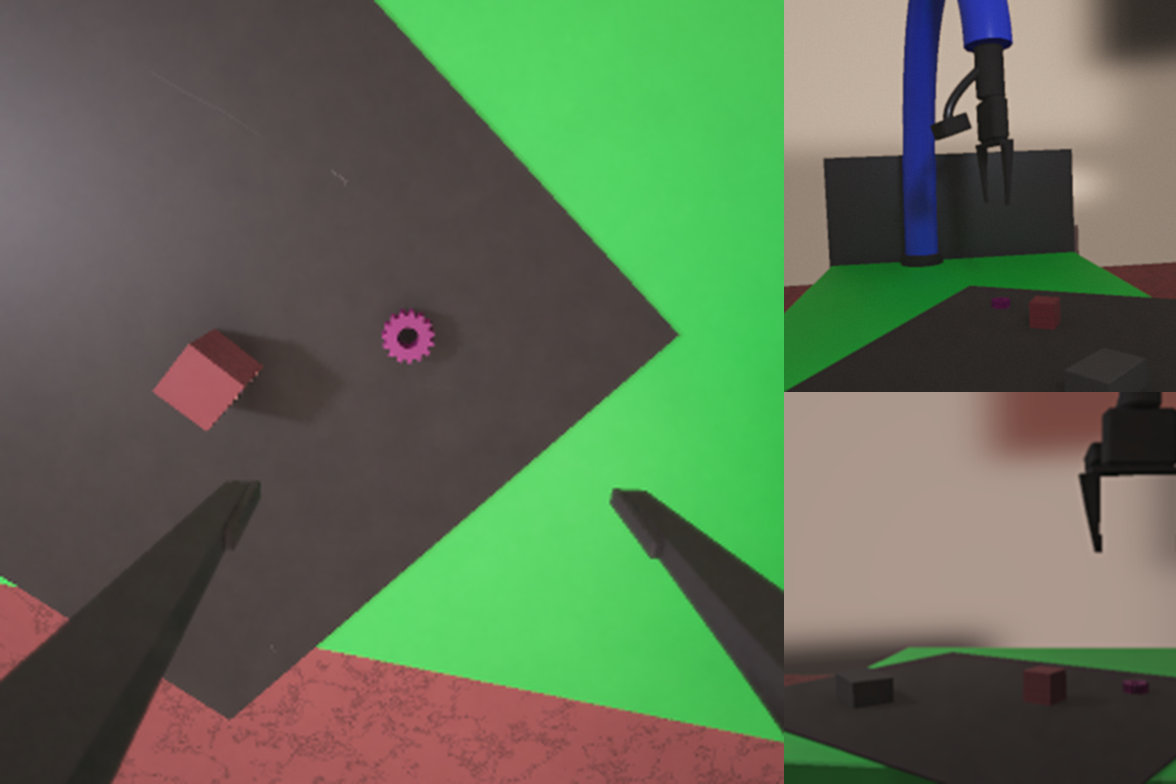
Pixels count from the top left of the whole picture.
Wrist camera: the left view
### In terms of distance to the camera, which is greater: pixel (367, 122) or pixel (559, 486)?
pixel (559, 486)

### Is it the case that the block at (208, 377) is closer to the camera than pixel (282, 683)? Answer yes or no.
yes

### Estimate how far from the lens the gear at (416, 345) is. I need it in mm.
232

